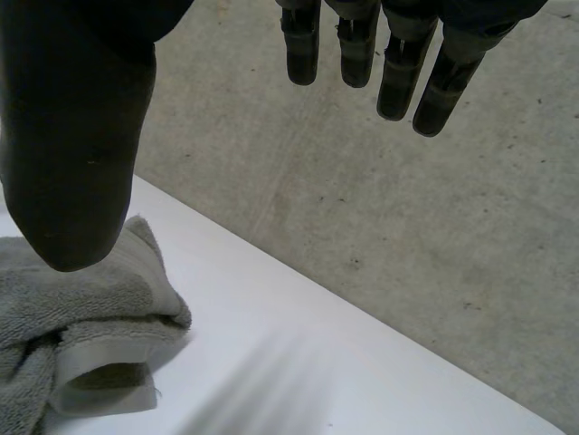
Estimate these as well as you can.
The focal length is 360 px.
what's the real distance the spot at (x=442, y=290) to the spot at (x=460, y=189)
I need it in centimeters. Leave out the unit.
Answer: 18
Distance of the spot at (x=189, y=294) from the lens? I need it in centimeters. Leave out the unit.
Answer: 48
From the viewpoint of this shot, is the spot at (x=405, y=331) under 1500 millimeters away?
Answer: yes
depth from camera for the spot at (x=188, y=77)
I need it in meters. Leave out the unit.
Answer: 0.76
